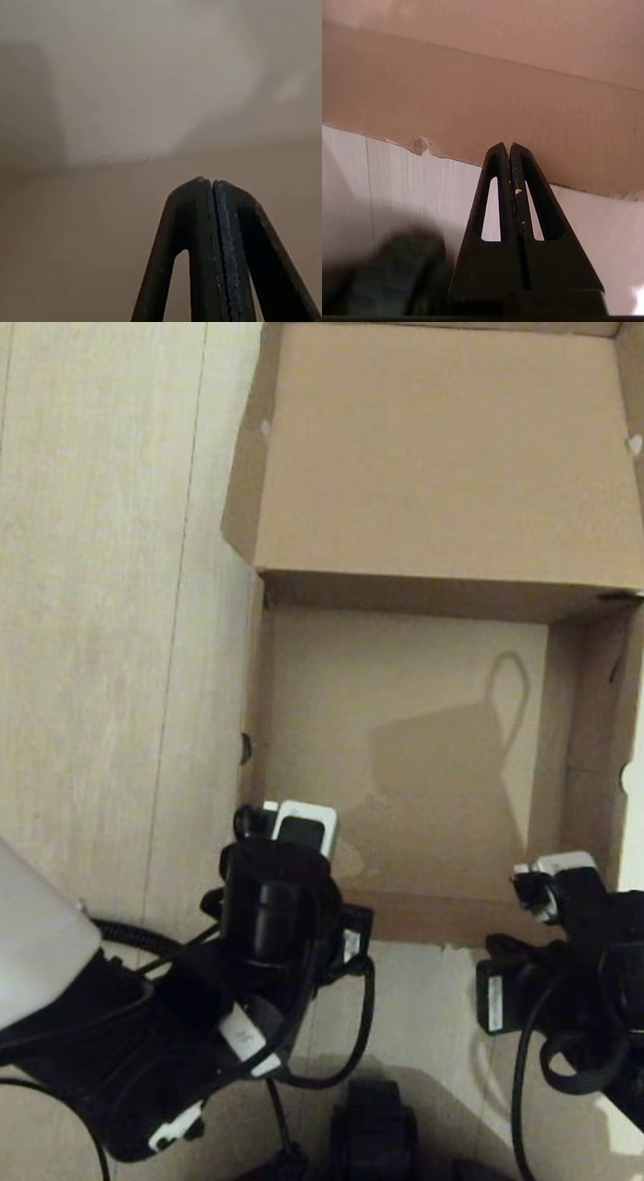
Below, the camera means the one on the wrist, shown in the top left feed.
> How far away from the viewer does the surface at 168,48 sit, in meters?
0.228 m.
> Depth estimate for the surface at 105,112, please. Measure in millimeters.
233 mm.
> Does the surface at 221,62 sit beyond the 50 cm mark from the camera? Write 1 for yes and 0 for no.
0
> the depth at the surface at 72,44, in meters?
0.222 m.
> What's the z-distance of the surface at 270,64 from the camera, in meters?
0.237 m.
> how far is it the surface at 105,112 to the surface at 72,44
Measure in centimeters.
2.7 cm.
